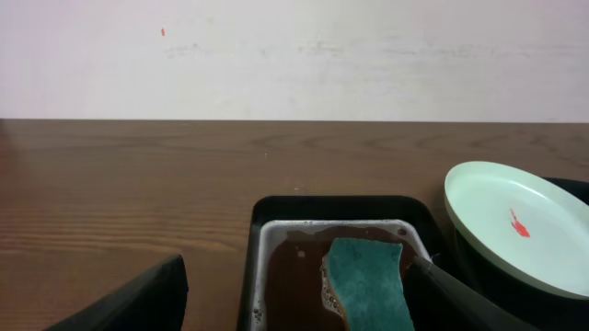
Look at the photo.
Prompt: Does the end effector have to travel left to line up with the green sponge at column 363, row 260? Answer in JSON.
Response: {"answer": false}

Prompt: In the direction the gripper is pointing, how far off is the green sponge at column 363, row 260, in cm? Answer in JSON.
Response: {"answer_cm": 13.5}

